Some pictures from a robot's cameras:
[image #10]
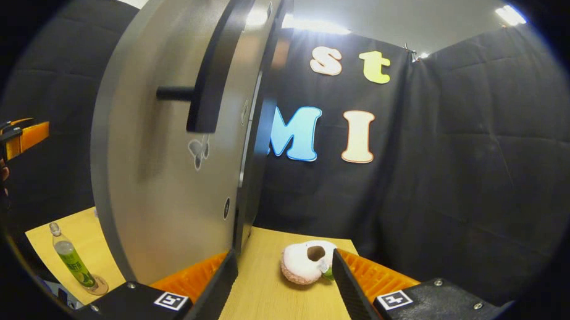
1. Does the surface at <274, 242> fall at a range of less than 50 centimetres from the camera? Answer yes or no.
no
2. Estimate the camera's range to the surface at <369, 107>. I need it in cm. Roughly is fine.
about 95 centimetres
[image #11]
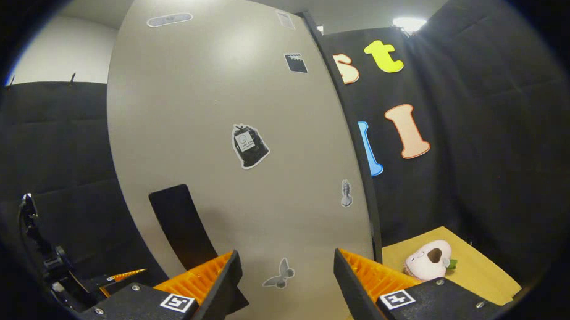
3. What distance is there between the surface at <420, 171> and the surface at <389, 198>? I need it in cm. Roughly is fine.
about 23 centimetres
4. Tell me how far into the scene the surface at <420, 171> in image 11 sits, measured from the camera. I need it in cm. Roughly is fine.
about 81 centimetres
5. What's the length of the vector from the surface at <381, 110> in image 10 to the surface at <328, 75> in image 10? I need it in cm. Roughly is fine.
about 36 centimetres
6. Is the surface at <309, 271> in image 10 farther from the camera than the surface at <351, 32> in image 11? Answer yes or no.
no
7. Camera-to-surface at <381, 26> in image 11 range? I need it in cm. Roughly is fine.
about 94 centimetres
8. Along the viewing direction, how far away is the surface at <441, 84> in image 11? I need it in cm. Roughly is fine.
about 73 centimetres
